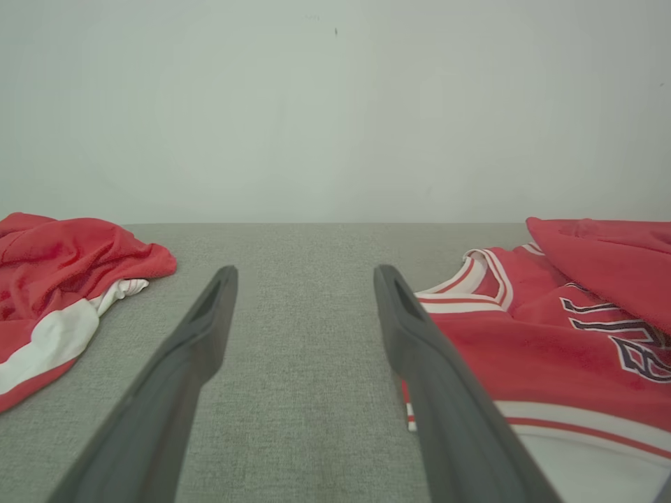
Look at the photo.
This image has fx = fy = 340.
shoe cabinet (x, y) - No shoe cabinet in this image.
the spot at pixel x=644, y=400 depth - 199 millimeters.
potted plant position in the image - Not visible.
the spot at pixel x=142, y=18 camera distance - 482 millimeters.
